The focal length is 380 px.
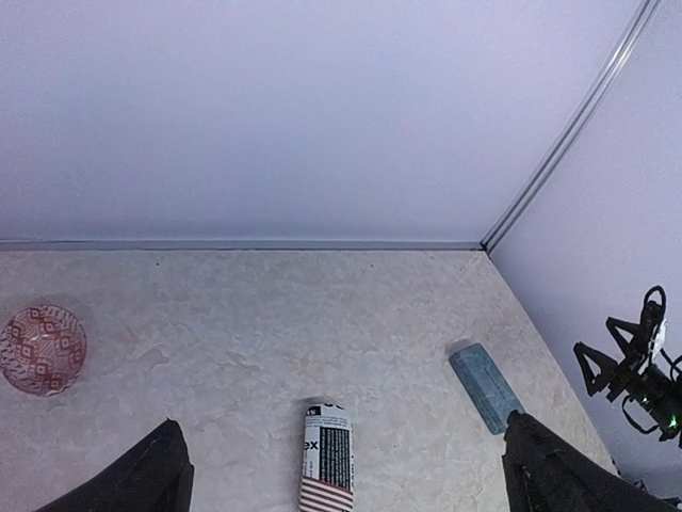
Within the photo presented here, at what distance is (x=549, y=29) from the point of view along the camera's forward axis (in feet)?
1.70

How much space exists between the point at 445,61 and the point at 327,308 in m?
0.44

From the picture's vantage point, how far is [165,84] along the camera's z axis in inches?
16.00

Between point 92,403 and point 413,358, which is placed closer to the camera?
point 92,403

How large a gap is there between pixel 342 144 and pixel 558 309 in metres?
0.64

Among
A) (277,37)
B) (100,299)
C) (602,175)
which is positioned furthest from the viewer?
(602,175)

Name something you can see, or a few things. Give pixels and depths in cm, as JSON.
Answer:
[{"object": "pouch", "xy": [328, 469], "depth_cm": 38.2}]

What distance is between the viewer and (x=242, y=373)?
470 mm

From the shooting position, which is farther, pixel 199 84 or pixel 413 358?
pixel 413 358

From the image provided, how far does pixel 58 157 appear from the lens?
0.41m

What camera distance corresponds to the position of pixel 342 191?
0.66 metres

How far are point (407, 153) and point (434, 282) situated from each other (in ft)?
0.88

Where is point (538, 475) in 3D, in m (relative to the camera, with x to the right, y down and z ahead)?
(0.049, 0.055, 0.074)

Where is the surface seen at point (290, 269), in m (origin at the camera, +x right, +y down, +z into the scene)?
(-0.088, 0.021, 0.635)

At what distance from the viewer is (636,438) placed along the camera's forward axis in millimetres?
578

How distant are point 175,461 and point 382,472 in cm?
42.9

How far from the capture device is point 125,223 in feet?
1.76

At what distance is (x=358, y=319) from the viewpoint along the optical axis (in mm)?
612
